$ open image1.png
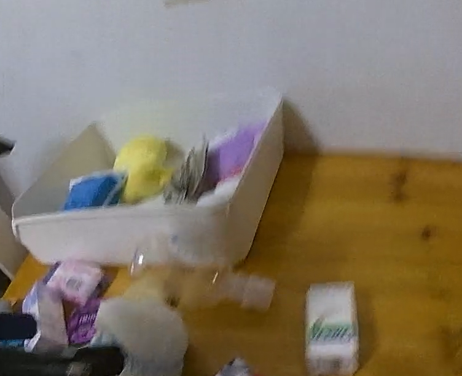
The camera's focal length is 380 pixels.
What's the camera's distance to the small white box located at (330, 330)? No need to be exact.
The small white box located at (330, 330) appears at a camera distance of 25 centimeters.

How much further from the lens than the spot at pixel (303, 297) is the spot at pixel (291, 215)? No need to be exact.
With the spot at pixel (303, 297) set to zero depth, the spot at pixel (291, 215) sits at 9 centimeters.

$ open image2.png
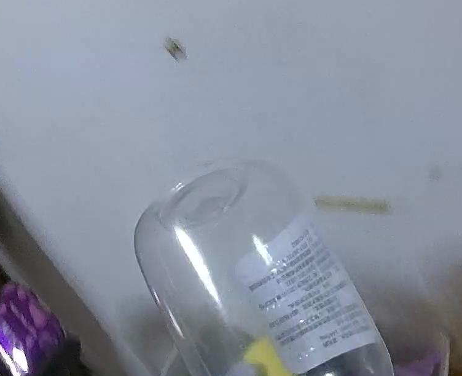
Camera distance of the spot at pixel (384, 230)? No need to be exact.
The spot at pixel (384, 230) appears at a camera distance of 31 centimeters.

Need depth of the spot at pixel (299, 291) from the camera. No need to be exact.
The spot at pixel (299, 291) has a depth from the camera of 9 centimeters.

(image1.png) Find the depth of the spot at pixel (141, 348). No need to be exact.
Relative to the camera, the spot at pixel (141, 348) sits at a depth of 24 centimeters.

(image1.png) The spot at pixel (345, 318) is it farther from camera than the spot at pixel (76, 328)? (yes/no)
No

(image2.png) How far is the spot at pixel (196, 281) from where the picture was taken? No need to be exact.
From the look of it, the spot at pixel (196, 281) is 10 centimeters from the camera.

